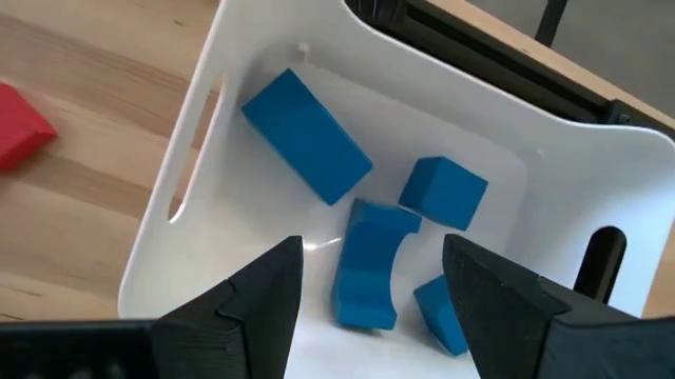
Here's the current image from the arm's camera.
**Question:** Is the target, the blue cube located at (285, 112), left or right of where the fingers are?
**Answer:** left

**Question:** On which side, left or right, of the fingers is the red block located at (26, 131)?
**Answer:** Looks like left.

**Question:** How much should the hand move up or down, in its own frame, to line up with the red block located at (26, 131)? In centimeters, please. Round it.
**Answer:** Shift 3 centimeters up.

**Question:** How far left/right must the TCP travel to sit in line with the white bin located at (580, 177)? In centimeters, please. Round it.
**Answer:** Maybe 12 centimeters to the right.

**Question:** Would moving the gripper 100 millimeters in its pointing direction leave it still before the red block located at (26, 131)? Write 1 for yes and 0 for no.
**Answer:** 0

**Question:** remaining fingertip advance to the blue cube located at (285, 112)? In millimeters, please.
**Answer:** That'd be 62 millimeters.

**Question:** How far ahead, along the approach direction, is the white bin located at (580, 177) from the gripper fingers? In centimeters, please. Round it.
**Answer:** 8 centimeters or so.

